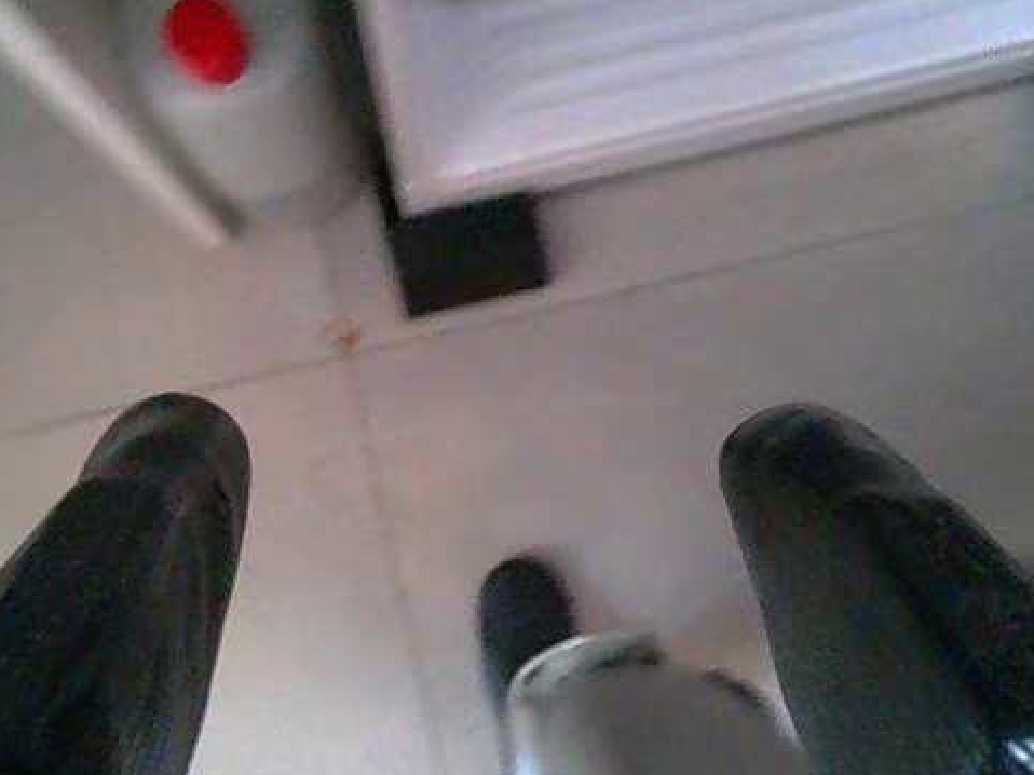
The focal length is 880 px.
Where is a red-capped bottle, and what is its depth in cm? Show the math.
Location: (208, 42)
Endpoints: (139, 88), (315, 37)
Size in the image = √((315 - 139)² + (88 - 37)²) = 183 px
True size ≈ 9.4 cm
Distance = focal length · true size / size in the image = 880 · 9.4 / 183 = 45.2 cm
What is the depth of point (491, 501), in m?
0.643
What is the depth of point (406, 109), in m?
0.462
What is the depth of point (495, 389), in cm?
64.9
